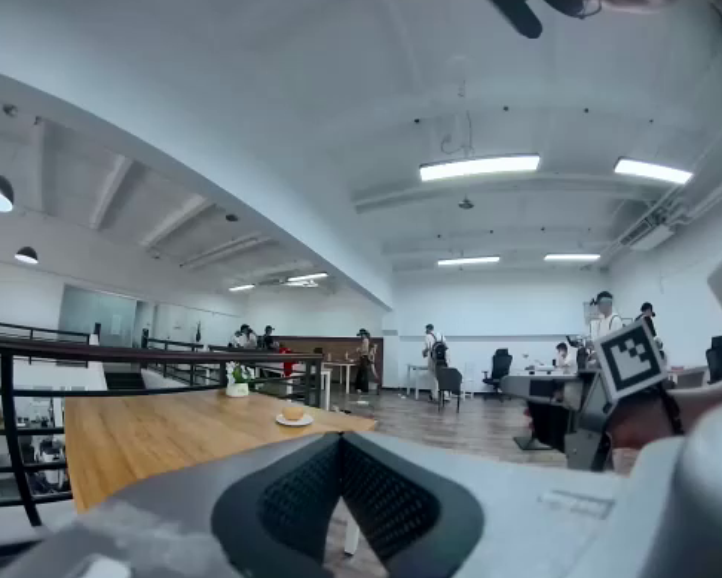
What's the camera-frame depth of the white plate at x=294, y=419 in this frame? 76.8 centimetres
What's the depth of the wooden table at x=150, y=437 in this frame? 39.4 centimetres
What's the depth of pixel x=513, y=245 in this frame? 415.8 centimetres
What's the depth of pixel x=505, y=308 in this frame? 478.1 centimetres
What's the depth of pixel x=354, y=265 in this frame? 346.8 centimetres
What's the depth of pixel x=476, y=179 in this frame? 294.9 centimetres
